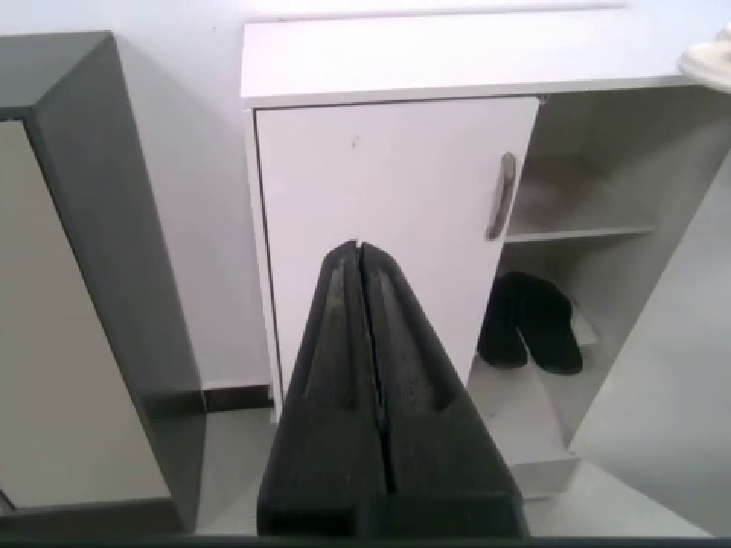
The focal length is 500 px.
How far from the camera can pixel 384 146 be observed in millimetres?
428

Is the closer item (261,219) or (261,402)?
(261,219)

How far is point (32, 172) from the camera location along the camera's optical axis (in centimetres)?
38.7

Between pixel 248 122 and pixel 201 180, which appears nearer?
pixel 248 122

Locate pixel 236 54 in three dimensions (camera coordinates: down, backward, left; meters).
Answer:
(-0.274, -0.619, 0.162)

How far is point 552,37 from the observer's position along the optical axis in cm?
54.4

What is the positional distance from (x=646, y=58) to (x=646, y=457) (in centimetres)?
57.1

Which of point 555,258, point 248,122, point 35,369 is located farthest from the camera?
point 555,258

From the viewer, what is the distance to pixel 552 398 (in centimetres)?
93.6

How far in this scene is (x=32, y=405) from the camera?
558 millimetres

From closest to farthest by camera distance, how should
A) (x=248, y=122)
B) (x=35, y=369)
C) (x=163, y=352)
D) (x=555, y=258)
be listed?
(x=248, y=122)
(x=35, y=369)
(x=163, y=352)
(x=555, y=258)

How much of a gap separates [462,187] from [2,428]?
609 millimetres

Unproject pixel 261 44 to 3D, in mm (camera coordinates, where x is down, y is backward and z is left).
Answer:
(-231, -504, 107)

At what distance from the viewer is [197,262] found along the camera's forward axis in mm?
793

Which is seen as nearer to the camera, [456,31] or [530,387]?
[456,31]

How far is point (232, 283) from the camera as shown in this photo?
833 millimetres

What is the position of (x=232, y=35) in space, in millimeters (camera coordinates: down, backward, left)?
(-291, -605, 164)

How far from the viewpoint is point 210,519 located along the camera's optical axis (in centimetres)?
87.3

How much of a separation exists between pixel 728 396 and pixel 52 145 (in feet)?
2.59

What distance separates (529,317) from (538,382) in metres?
0.24

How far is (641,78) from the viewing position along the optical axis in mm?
441

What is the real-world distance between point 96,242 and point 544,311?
2.068ft

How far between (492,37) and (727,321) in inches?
16.46
